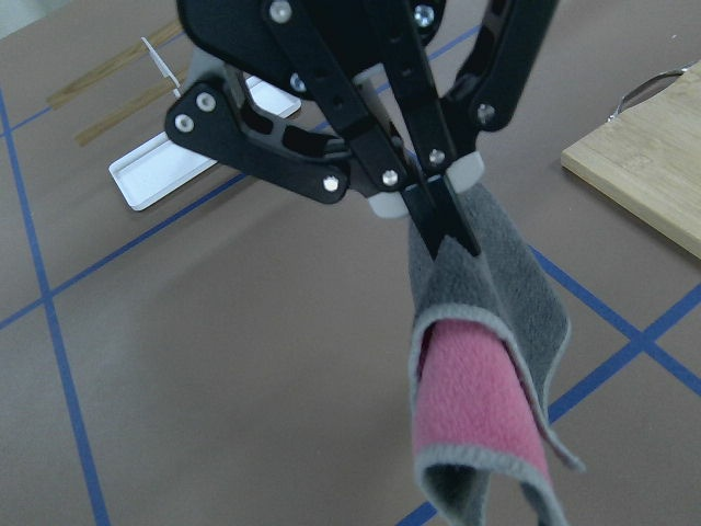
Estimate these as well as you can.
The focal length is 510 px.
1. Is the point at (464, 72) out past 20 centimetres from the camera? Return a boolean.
False
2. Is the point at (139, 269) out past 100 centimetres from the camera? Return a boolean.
False
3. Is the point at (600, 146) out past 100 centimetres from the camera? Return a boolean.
False
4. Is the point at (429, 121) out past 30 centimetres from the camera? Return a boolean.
False
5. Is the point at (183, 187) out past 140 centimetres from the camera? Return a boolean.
False
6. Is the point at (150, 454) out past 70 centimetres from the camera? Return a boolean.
False
